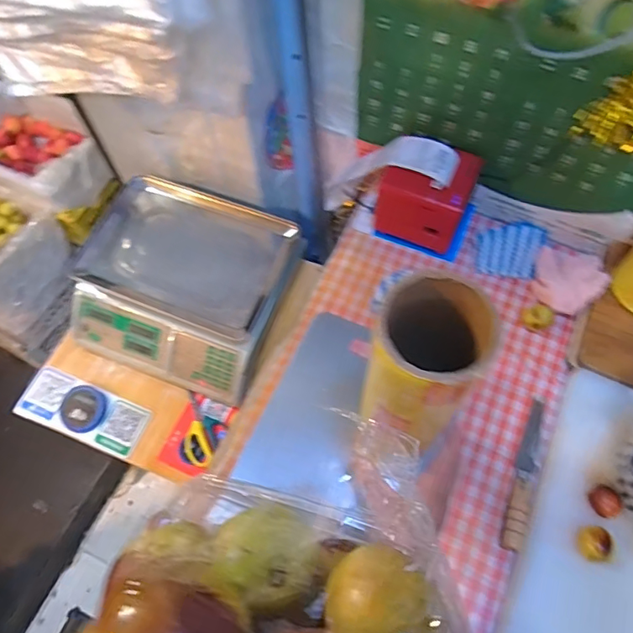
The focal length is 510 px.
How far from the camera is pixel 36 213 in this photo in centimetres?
121.5

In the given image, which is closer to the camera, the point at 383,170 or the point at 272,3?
the point at 272,3

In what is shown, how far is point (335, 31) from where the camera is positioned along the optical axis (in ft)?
2.293

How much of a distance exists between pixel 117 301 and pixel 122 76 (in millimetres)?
379

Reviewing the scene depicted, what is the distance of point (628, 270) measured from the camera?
0.706 metres

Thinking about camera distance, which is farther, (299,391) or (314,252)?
(314,252)

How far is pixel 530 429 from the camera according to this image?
68.2cm

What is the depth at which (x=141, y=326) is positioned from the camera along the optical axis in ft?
2.843

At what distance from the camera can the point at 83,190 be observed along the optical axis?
1270 mm

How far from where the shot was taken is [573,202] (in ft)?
2.518

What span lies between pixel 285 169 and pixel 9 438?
132.4 cm

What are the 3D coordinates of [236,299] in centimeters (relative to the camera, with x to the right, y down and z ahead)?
(-13.5, -2.9, 86.0)

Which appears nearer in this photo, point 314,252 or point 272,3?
point 272,3

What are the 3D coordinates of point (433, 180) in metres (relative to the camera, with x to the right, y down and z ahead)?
(0.165, -0.192, 0.717)

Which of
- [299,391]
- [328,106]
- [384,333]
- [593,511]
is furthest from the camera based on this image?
[328,106]

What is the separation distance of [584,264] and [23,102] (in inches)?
58.16

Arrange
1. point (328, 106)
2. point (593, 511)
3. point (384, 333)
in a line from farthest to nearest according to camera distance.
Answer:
point (328, 106), point (593, 511), point (384, 333)

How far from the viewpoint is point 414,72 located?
695mm

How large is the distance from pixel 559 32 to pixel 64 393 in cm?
91.5

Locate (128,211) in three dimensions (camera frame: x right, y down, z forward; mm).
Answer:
(-335, -186, 904)

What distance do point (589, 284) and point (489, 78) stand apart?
12.88 inches

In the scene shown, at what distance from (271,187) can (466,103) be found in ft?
1.221

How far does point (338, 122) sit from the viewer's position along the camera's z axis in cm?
82.0
